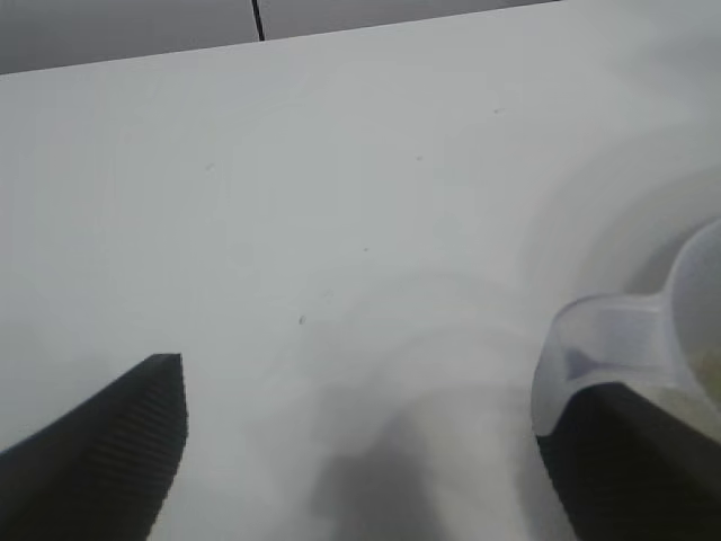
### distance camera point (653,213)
Around 8.9 in

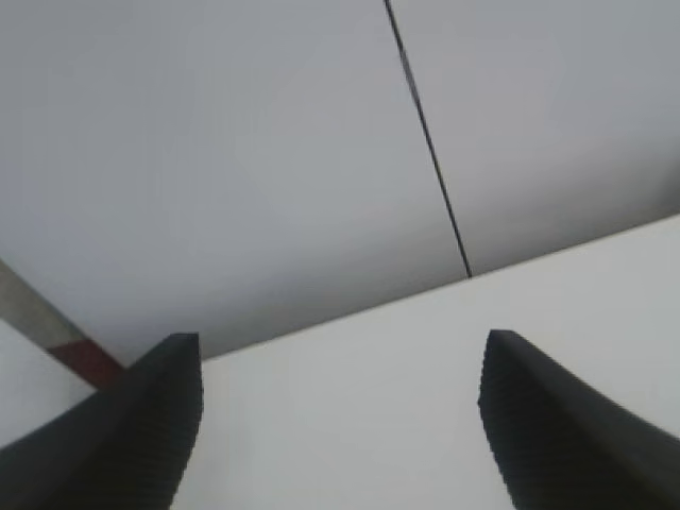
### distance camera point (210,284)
Around 20.6 in

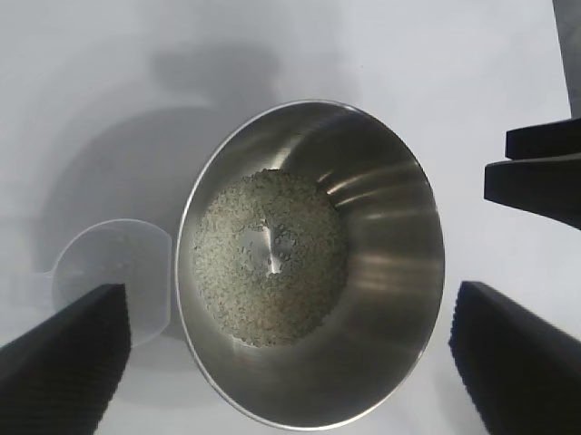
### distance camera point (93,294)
Around 4.4 in

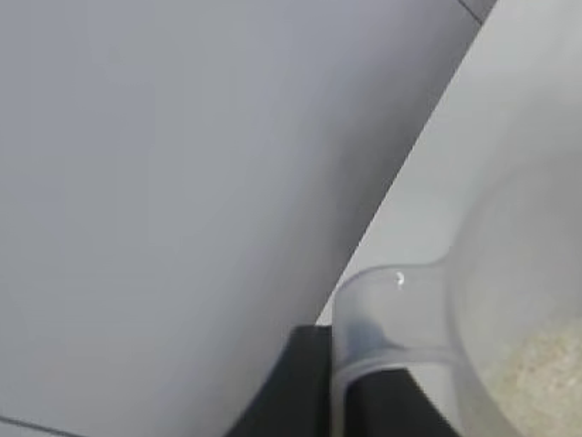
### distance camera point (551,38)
Around 16.0 in

